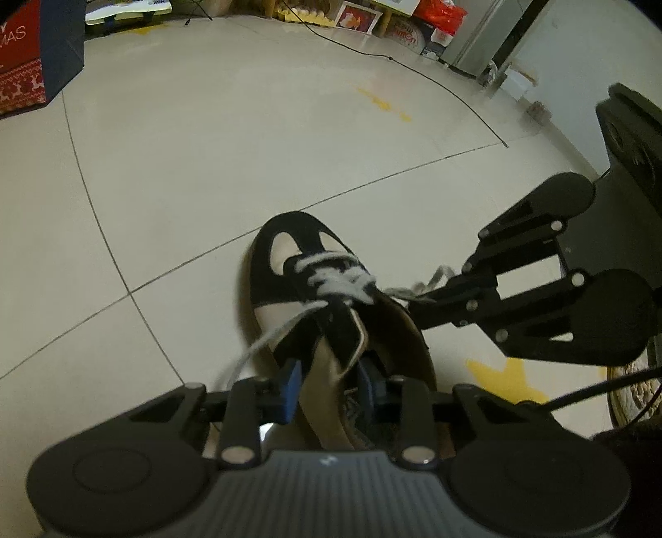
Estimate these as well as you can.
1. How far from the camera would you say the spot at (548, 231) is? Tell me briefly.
The camera sees the spot at (548, 231) at a depth of 0.142 metres.
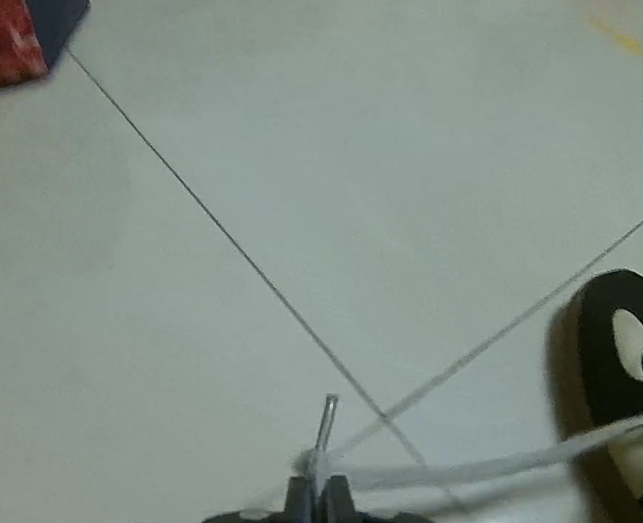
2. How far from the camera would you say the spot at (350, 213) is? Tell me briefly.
The camera sees the spot at (350, 213) at a depth of 0.359 metres.
